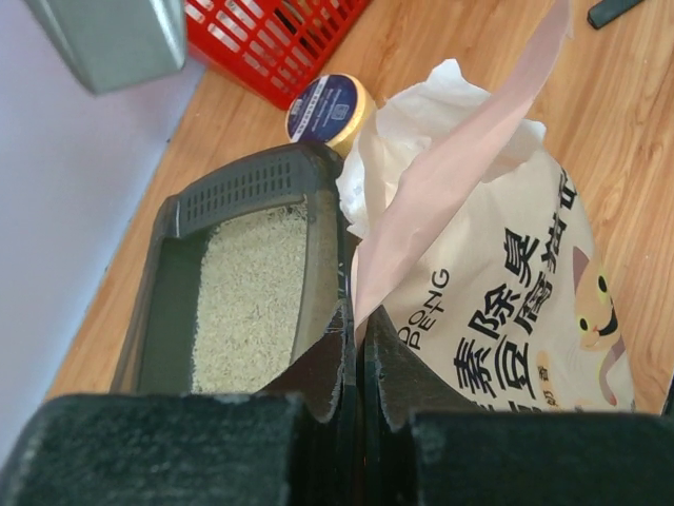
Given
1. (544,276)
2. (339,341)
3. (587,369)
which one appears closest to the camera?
(339,341)

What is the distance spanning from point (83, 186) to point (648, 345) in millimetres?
723

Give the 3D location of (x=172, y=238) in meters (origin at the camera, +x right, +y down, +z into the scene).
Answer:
(-0.189, -0.016, 0.538)

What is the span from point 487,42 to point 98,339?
641 millimetres

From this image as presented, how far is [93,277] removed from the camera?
72.4 cm

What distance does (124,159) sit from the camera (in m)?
0.723

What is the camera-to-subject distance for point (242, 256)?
1.818 feet

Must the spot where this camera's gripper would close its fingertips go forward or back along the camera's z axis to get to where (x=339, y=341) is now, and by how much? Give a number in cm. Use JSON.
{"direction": "back", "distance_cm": 4.3}

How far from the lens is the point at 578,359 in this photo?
228 millimetres

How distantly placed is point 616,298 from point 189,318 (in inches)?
17.78

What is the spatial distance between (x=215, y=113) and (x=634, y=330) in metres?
0.613

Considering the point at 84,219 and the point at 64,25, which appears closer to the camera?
the point at 64,25

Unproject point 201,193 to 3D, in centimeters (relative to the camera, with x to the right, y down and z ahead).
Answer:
(-15.3, -6.8, 52.8)

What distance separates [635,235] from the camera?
0.343 meters

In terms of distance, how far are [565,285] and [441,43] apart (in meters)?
0.381

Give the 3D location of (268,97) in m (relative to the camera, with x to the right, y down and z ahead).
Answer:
(-0.084, -0.191, 0.567)

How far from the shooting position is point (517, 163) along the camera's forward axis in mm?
207

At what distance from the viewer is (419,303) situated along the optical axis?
153mm

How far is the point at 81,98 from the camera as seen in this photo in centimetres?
66.1

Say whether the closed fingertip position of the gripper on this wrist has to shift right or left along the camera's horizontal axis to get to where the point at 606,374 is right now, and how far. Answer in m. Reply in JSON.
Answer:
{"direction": "right", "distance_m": 0.143}

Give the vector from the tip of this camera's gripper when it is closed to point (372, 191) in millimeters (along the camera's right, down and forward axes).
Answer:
(4, -40, 6)

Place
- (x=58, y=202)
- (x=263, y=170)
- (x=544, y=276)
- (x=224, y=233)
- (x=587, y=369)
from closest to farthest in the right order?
(x=544, y=276) → (x=587, y=369) → (x=263, y=170) → (x=224, y=233) → (x=58, y=202)

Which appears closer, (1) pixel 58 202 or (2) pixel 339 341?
(2) pixel 339 341

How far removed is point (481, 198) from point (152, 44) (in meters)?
0.180

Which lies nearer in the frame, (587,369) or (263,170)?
(587,369)

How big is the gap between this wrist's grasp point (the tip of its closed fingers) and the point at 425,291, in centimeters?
2.4

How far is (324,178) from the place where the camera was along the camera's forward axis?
16.81 inches
